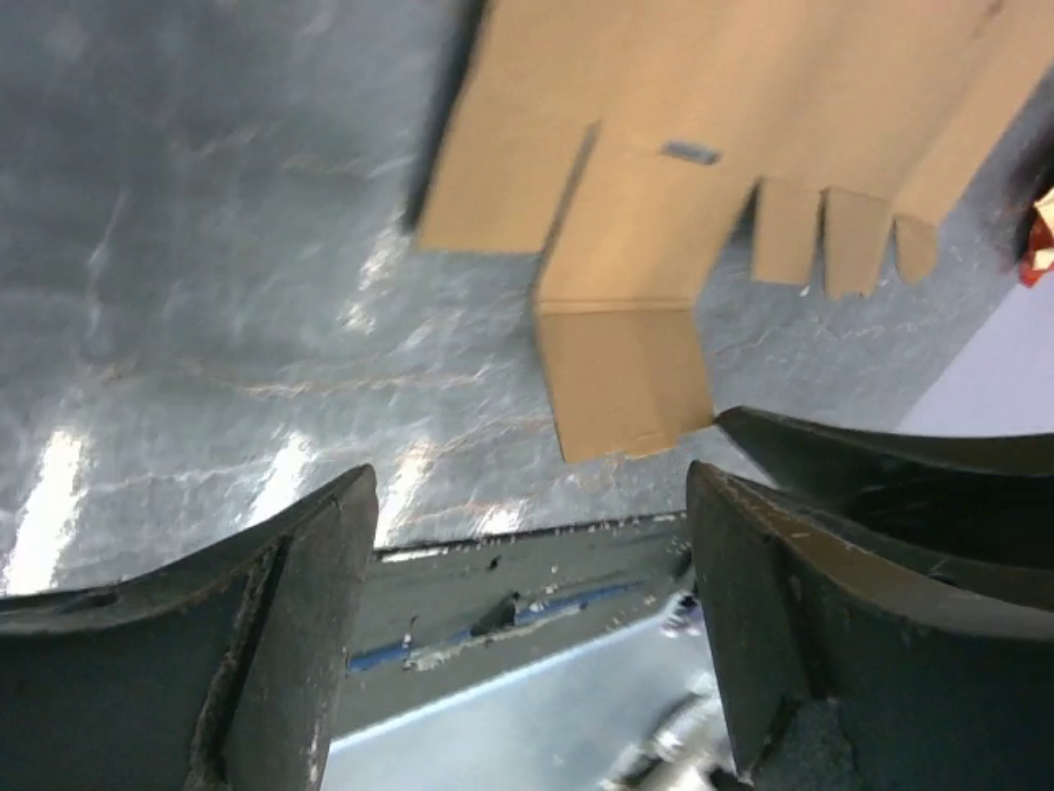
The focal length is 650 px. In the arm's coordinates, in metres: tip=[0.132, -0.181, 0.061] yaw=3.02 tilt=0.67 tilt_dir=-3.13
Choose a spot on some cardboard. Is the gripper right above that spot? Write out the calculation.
Cardboard: pixel (634, 119)
Going straight down, the gripper lands at: (402, 354)
Gap right in the picture ~ 0.080 m
Gap up in the picture ~ 0.046 m
Picture right, in the arm's axes = (cos(yaw), sin(yaw)) = (cos(3.02), sin(3.02)) = (-0.993, 0.121)
Picture up, in the arm's axes = (-sin(yaw), cos(yaw)) = (-0.121, -0.993)
Move = gap right * picture right + gap up * picture up = 0.080 * (-0.993, 0.121) + 0.046 * (-0.121, -0.993) = (-0.085, -0.036) m
New position = tip + move = (0.132, -0.181) + (-0.085, -0.036) = (0.047, -0.217) m
Distance to move = sqrt((-0.085)**2 + (-0.036)**2) = 0.092 m
Lined up (within 0.02 m)? 0.092 >= 0.02, so no
